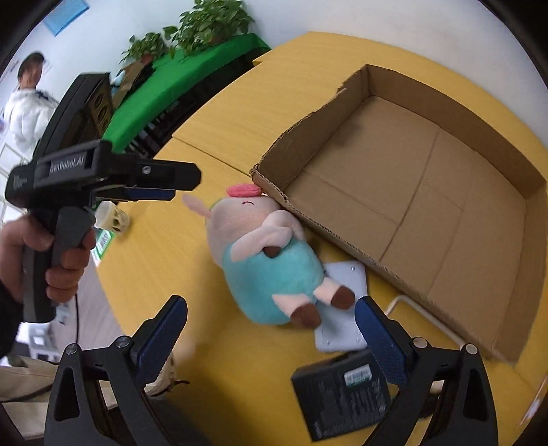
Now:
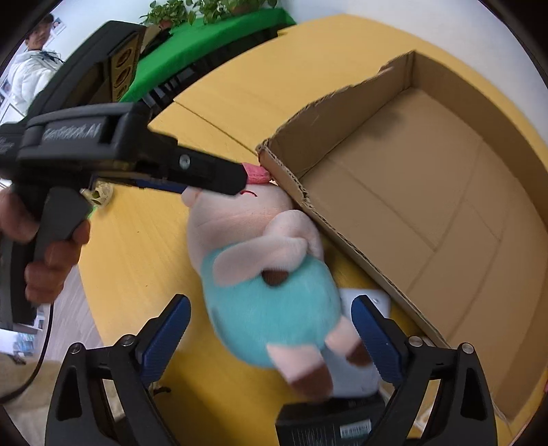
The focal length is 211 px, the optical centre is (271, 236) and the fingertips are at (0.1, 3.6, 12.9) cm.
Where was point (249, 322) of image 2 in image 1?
[258, 282]
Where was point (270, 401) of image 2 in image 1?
[285, 367]
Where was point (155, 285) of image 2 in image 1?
[181, 289]
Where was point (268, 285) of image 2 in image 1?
[267, 257]
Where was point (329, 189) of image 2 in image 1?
[307, 193]
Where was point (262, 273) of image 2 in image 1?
[262, 249]
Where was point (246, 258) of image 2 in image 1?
[251, 241]
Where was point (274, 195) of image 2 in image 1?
[266, 202]
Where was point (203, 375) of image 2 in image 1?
[223, 362]
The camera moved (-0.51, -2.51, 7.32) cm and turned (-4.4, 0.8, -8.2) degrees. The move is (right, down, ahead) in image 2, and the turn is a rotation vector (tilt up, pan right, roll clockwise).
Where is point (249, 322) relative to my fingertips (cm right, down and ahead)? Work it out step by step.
In image 1: (258, 282)
Lens distortion: too large to triangulate
Estimated depth: about 13.9 cm
Right of the camera: about -1.5 cm
Down from the camera: about 6.0 cm
Offset = (right, down, depth) - fingertips = (-1.5, 6.0, 13.9) - (0.1, 3.6, 12.9) = (-1.6, 2.4, 1.0) cm
Would the fingertips close on that exact spot? no
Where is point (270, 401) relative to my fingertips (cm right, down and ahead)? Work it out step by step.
In image 1: (285, 367)
Lens distortion: too large to triangulate
Estimated depth: about 17.6 cm
Right of the camera: about -0.1 cm
Down from the camera: about 17.8 cm
Offset = (right, down, depth) - fingertips = (-0.1, 17.8, 17.6) - (0.1, 3.6, 12.9) = (-0.2, 14.2, 4.7) cm
Would the fingertips close on that exact spot? no
